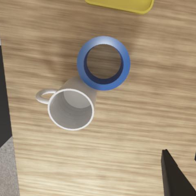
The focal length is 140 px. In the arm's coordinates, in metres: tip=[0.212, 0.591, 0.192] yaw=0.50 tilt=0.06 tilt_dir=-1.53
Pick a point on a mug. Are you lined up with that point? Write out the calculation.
Mug: pixel (70, 104)
Going straight down, the gripper lands at: (129, 77)
Error right in the picture ≈ -0.140 m
Error up in the picture ≈ -0.062 m
Picture right, in the arm's axes = (cos(yaw), sin(yaw)) = (cos(0.50), sin(0.50)) = (0.878, 0.479)
Picture up, in the arm's axes = (-sin(yaw), cos(yaw)) = (-0.479, 0.878)
Move = error right · picture right + error up · picture up = -0.140 · (0.878, 0.479) + (-0.062) · (-0.479, 0.878) = (-0.093, -0.121) m
Target = tip + move = (0.212, 0.591) + (-0.093, -0.121) = (0.119, 0.470) m
Length of the move = √((-0.093)² + (-0.121)²) = 0.153 m
Lined up (within 0.02 m)? 0.153 ≥ 0.02, so no
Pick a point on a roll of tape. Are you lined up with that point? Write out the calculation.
Roll of tape: pixel (96, 81)
Going straight down, the gripper lands at: (129, 77)
Error right in the picture ≈ -0.072 m
Error up in the picture ≈ 0.002 m
Picture right, in the arm's axes = (cos(yaw), sin(yaw)) = (cos(0.50), sin(0.50)) = (0.878, 0.479)
Picture up, in the arm's axes = (-sin(yaw), cos(yaw)) = (-0.479, 0.878)
Move = error right · picture right + error up · picture up = -0.072 · (0.878, 0.479) + 0.002 · (-0.479, 0.878) = (-0.064, -0.033) m
Target = tip + move = (0.212, 0.591) + (-0.064, -0.033) = (0.148, 0.558) m
Length of the move = √((-0.064)² + (-0.033)²) = 0.072 m
Lined up (within 0.02 m)? 0.072 ≥ 0.02, so no
